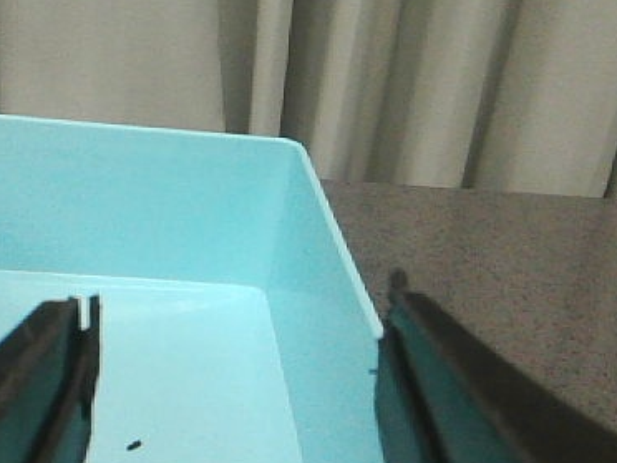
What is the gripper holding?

Nothing that can be seen

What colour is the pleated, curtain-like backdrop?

The backdrop is greyish beige.

Depth-wise, which is further back, the point at [616, 253] or the point at [78, 211]? Reply in plain English.

Measured from the camera, the farther of the point at [616, 253] and the point at [78, 211] is the point at [616, 253].

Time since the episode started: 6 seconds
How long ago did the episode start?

The episode started 6 seconds ago.

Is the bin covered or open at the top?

The bin is open at the top.

